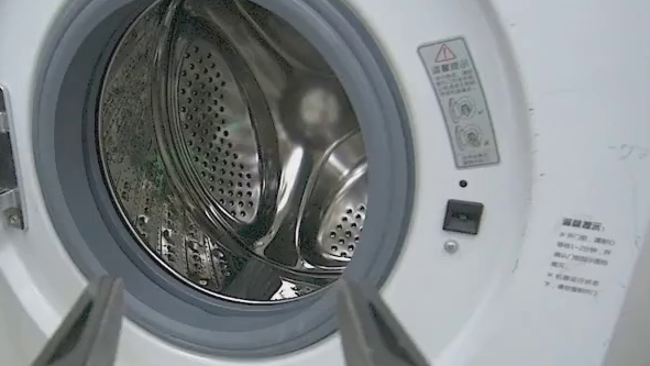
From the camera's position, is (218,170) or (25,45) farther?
(218,170)

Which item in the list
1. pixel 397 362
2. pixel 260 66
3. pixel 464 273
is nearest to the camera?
pixel 397 362

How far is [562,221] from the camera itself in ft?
1.136

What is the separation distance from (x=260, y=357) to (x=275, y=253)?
0.403m

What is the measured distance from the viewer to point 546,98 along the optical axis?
334mm

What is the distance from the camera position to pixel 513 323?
37.0 cm

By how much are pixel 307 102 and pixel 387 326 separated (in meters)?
0.705

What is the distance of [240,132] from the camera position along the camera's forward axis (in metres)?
0.823

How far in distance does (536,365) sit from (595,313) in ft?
0.166

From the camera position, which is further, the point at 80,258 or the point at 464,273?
the point at 80,258

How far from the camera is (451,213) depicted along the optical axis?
1.253 feet

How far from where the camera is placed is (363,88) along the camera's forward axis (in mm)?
372

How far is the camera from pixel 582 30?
1.055 ft

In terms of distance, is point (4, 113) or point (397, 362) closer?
point (397, 362)

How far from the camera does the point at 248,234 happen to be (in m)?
0.859

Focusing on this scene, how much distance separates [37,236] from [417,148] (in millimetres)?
369

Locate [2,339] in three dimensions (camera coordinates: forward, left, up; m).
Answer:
(0.527, 0.353, -0.169)

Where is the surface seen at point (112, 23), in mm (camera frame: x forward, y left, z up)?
(434, 171, 130)

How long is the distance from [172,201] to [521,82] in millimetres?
598

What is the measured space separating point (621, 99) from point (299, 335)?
26.7cm

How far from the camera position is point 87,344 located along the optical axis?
83 mm

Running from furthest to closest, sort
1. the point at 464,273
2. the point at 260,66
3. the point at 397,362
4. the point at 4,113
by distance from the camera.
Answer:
the point at 260,66
the point at 4,113
the point at 464,273
the point at 397,362

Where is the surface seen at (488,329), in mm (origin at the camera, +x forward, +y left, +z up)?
(379, -109, -99)
